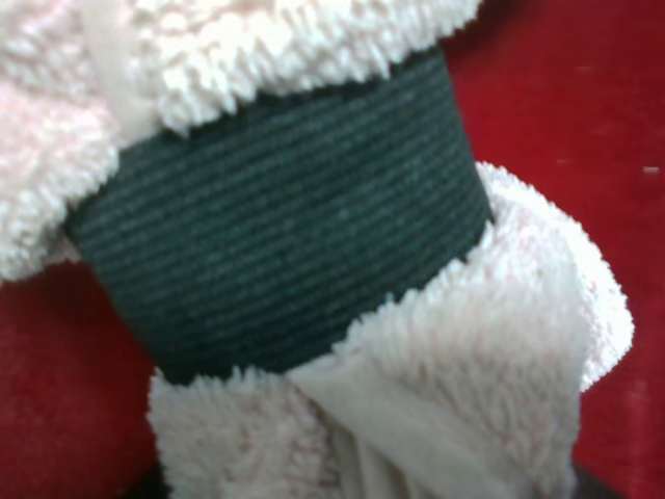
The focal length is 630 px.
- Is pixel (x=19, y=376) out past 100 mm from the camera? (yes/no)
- yes
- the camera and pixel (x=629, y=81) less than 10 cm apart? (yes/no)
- no
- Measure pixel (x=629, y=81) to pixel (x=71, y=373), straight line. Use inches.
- about 9.6 in
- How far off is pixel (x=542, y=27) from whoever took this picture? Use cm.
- about 24.0 cm
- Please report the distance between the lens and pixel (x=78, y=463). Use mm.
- about 257 mm
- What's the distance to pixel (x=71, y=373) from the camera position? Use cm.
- about 24.9 cm
